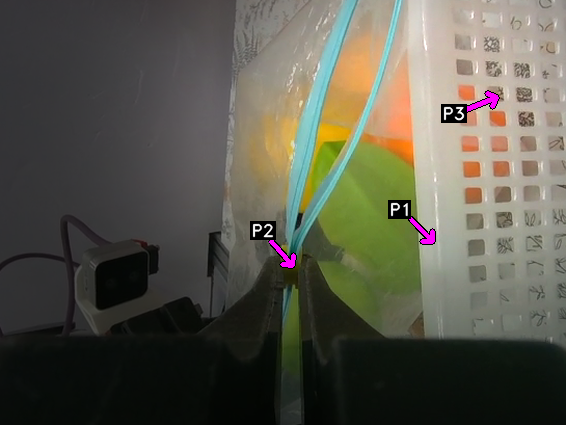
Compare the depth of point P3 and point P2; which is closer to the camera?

point P2

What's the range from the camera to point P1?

16.0 cm

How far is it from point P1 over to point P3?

6.6 cm

